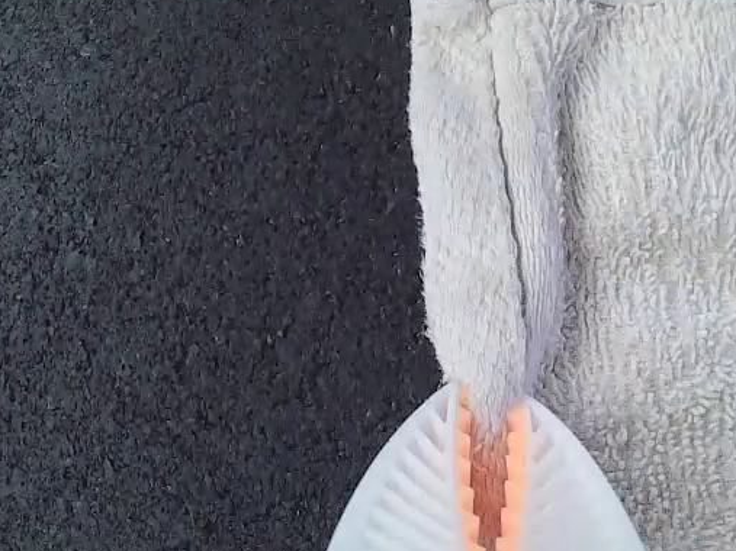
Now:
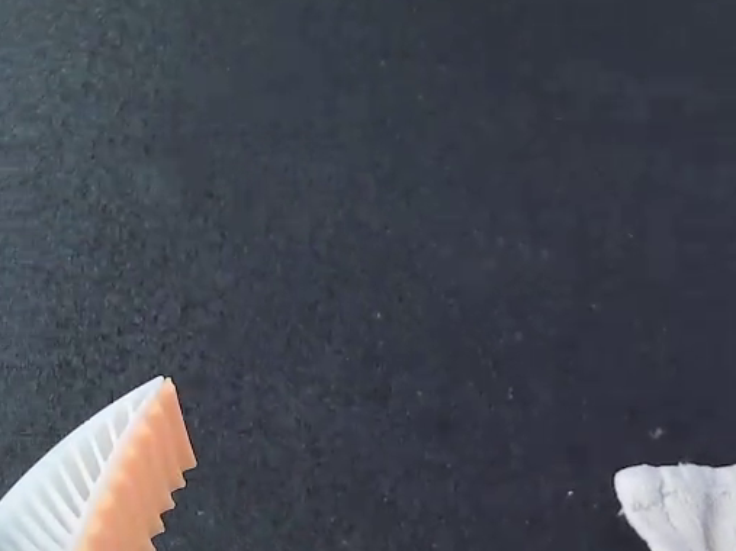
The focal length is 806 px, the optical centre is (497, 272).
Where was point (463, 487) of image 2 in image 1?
out of view
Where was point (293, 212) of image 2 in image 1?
[123, 338]
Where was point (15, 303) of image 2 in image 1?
out of view
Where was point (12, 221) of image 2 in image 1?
out of view
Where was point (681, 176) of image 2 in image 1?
out of view
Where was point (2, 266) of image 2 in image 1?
out of view
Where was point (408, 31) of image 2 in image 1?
out of view
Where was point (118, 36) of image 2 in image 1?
out of view
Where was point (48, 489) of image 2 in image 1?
on the gripper
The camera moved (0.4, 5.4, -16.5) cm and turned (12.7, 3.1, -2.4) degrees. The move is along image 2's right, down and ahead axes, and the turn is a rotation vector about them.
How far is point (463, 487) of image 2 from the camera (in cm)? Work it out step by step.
In image 1: out of view, so can't triangulate
Depth by eye ≈ 24.3 cm
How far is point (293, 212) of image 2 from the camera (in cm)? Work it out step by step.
In image 1: (123, 338)
Lens distortion: too large to triangulate
Depth by eye ≈ 27.3 cm
